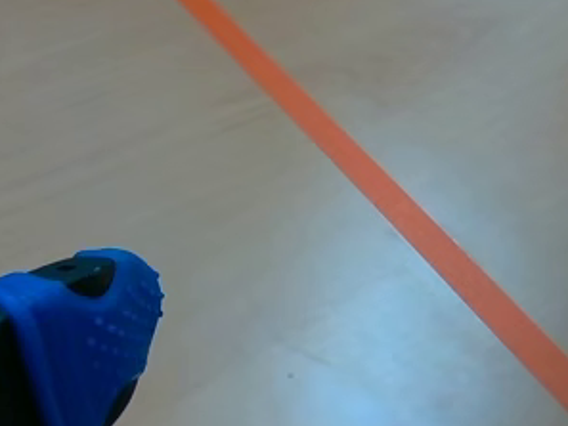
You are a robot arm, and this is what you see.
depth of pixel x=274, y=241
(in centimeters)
It's roughly 38.5 centimeters from the lens.
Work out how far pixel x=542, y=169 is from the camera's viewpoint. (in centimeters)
Pixel x=542, y=169 sits about 39.9 centimeters away.
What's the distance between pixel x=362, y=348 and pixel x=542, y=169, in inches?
My estimate is 5.8 inches.
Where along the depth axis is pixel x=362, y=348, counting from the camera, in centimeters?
Somewhere near 34.1 centimeters.
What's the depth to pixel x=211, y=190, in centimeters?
41.0 centimeters, roughly.
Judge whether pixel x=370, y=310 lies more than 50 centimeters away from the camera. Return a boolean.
False
